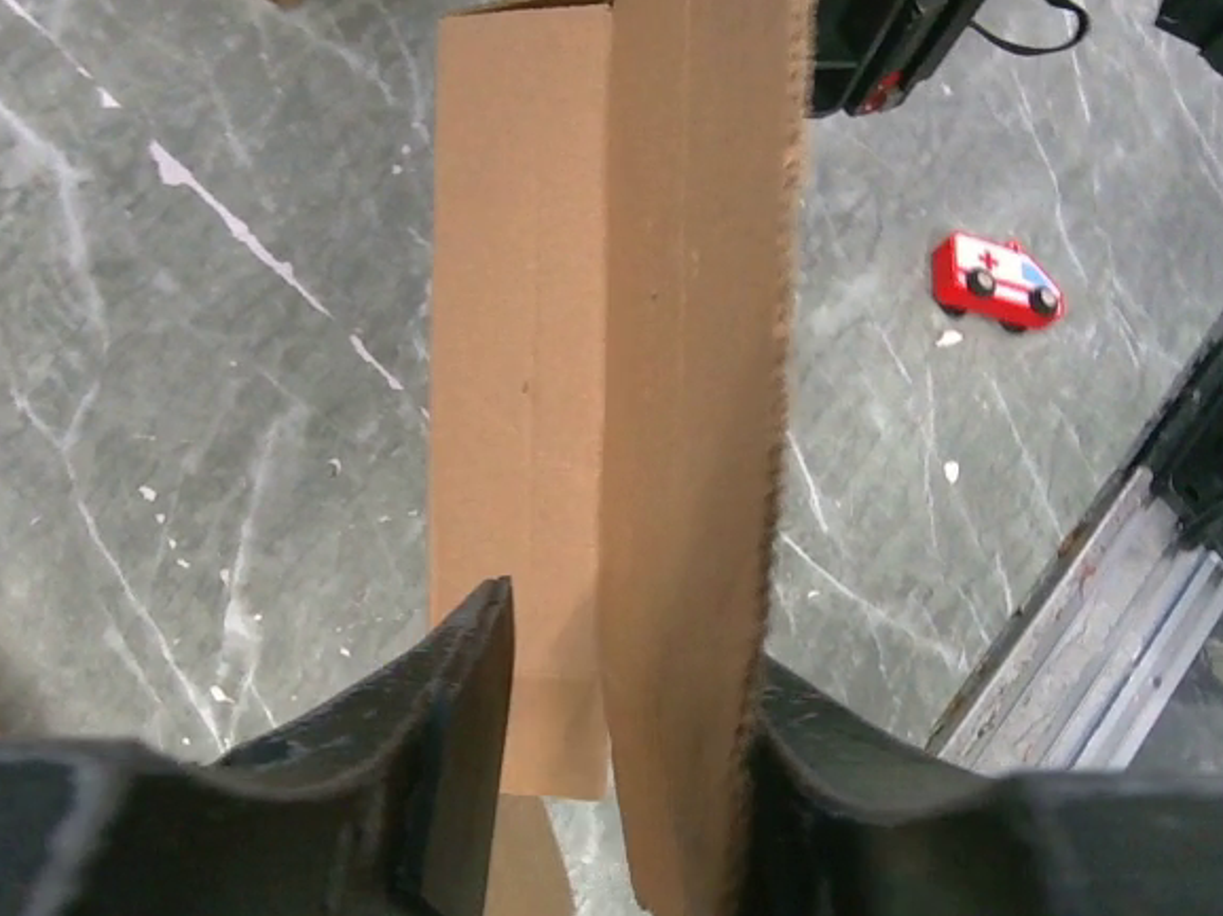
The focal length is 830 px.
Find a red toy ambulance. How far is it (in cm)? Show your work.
Pixel: (980, 278)
Edges: (992, 317), (1005, 244)
Size in pixels = sqrt((1005 - 992)**2 + (317 - 244)**2) = 74 px
Physical size ~ 4.0 cm
Distance = focal length * physical size / size in pixels = 830 * 4.0 / 74 = 44.9 cm
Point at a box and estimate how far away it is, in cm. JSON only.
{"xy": [549, 87], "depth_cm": 21.3}
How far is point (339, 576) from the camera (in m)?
0.335
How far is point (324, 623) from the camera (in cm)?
33.1
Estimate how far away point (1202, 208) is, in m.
0.501
